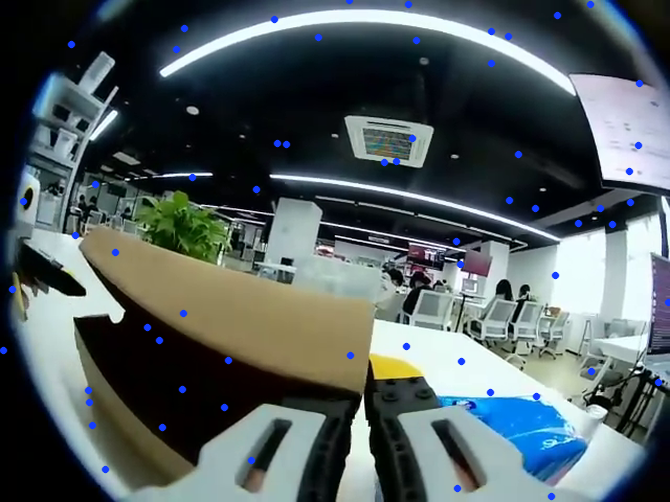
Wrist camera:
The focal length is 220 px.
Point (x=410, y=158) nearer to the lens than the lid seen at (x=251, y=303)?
no
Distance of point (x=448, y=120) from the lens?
1.86m
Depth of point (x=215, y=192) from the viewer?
4.38m
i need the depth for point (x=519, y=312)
2.32m
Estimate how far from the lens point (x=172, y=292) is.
0.08m
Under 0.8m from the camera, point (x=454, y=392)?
yes
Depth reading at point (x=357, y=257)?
4.40m
